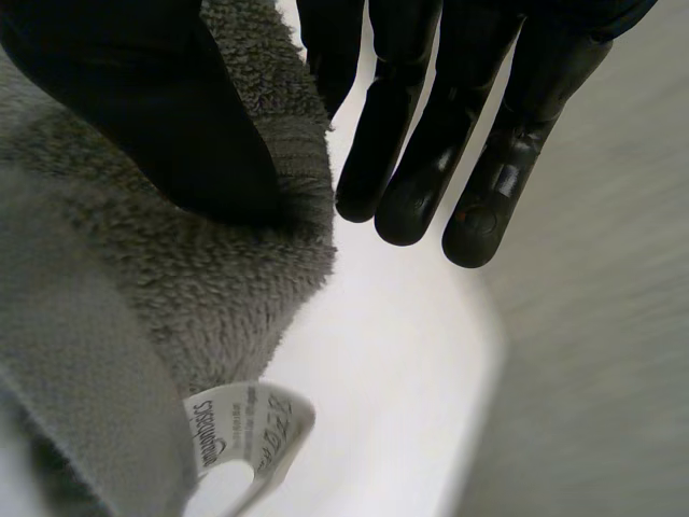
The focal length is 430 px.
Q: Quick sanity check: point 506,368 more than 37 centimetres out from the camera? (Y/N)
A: Y
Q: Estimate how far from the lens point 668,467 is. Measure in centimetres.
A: 60.6 centimetres
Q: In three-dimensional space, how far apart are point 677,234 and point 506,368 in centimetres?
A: 30.8 centimetres
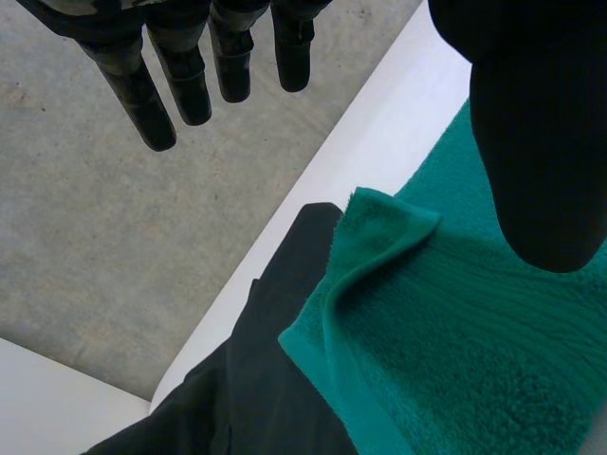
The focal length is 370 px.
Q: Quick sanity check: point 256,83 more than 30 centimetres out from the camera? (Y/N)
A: Y
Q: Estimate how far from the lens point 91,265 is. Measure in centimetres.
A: 58.7 centimetres
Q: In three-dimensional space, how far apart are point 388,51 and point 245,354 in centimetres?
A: 61.1 centimetres
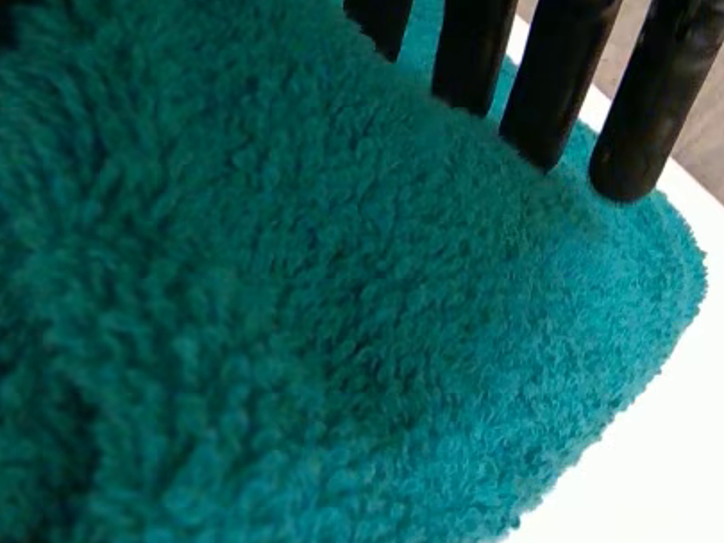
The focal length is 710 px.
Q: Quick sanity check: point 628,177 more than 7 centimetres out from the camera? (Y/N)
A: Y
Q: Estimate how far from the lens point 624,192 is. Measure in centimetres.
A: 13.1 centimetres
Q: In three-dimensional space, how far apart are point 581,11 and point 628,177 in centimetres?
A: 3.1 centimetres
